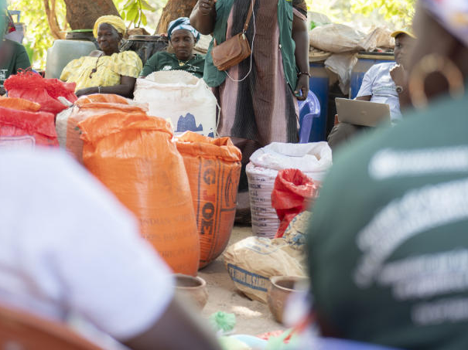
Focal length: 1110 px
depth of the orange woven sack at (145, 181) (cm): 469
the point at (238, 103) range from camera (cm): 609
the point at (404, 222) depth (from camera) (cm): 265
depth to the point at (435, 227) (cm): 264
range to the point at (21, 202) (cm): 262
